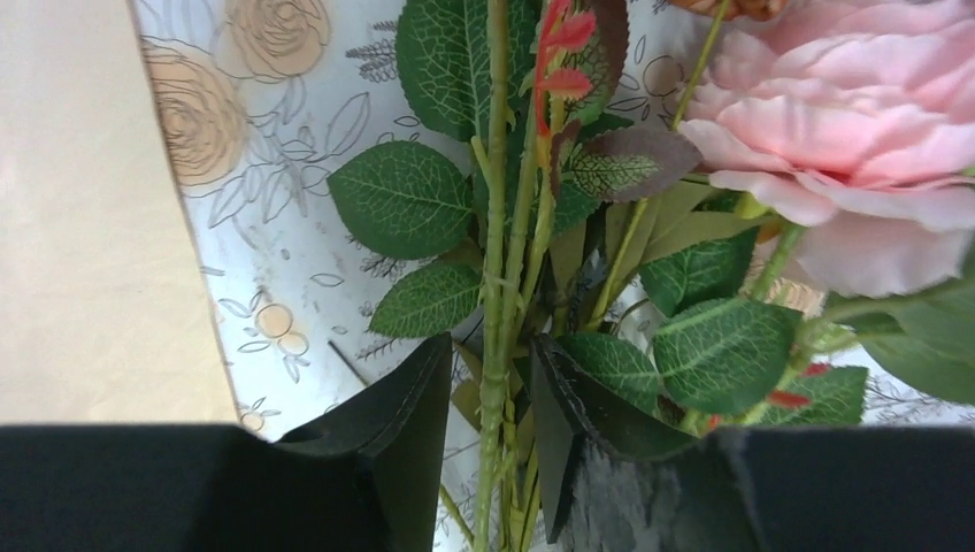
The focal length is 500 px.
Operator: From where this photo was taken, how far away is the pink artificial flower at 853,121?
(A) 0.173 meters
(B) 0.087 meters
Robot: B
